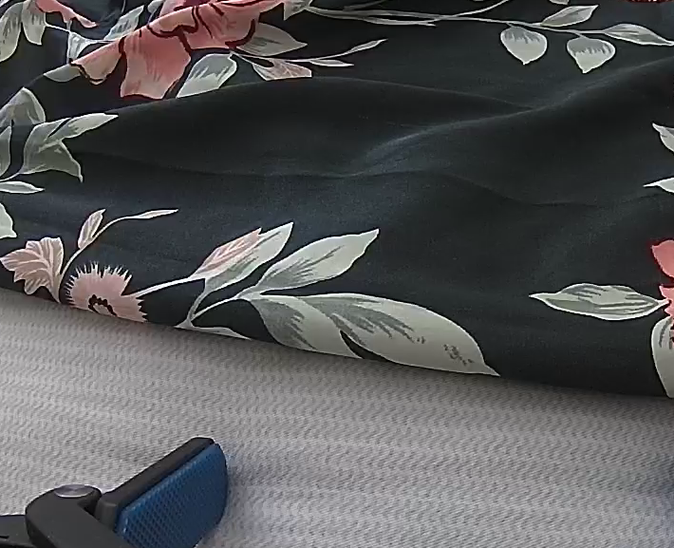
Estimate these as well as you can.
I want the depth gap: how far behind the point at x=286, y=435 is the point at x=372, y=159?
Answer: approximately 2.3 inches
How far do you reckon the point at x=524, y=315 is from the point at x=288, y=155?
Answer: approximately 3.9 inches
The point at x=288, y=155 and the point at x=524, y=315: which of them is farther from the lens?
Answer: the point at x=288, y=155
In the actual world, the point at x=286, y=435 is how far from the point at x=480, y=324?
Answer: approximately 2.0 inches
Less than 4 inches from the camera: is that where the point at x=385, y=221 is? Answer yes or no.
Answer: no
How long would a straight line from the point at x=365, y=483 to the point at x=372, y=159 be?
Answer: approximately 4.2 inches
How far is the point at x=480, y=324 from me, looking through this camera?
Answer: approximately 6.2 inches
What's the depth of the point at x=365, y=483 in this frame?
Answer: approximately 5.8 inches
